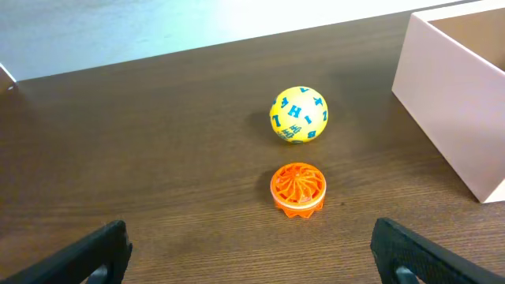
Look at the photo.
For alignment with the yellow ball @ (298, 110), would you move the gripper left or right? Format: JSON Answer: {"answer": "right"}
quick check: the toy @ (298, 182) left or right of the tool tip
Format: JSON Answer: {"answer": "right"}
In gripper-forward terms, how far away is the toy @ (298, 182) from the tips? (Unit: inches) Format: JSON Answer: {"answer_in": 5.1}
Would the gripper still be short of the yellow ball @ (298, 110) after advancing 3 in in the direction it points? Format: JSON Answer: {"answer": true}
